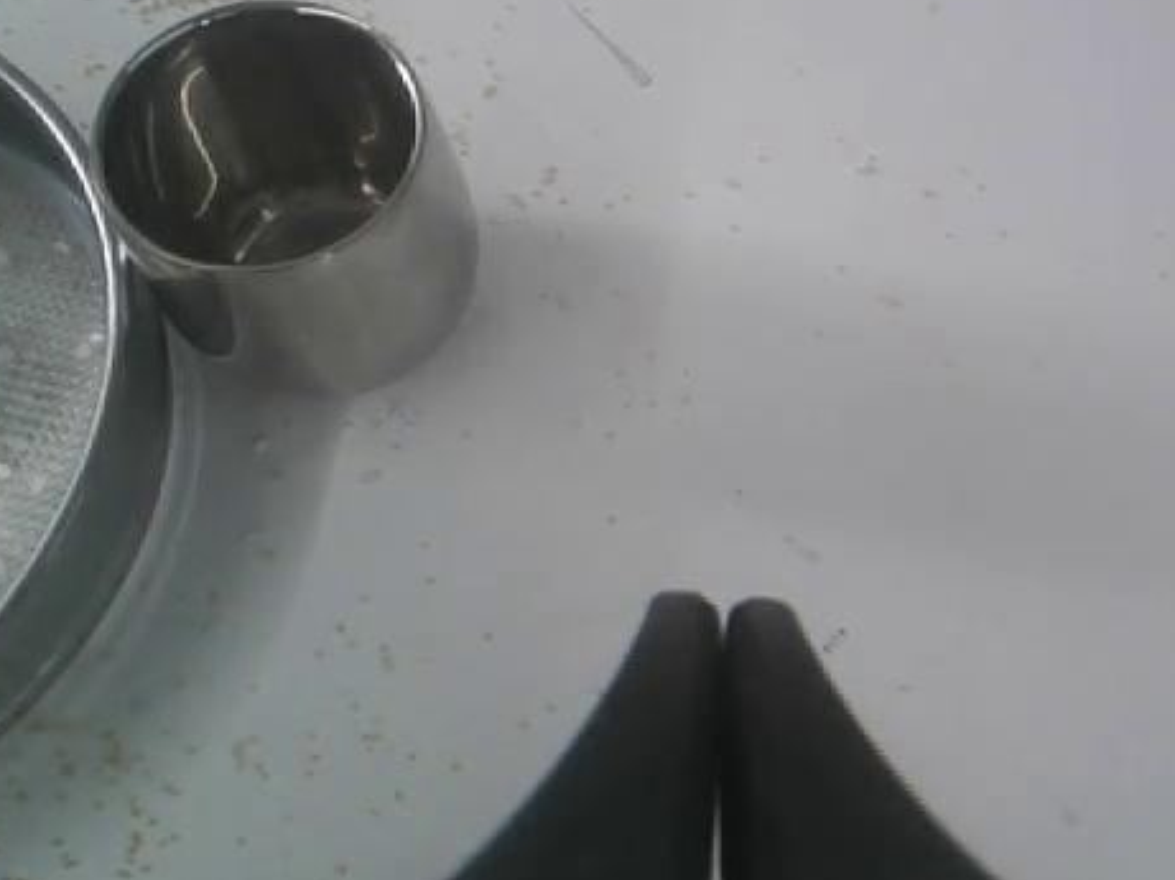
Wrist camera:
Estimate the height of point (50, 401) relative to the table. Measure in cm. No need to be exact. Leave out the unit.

0

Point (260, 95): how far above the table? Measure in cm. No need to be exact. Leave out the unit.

6

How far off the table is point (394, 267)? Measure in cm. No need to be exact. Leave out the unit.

6

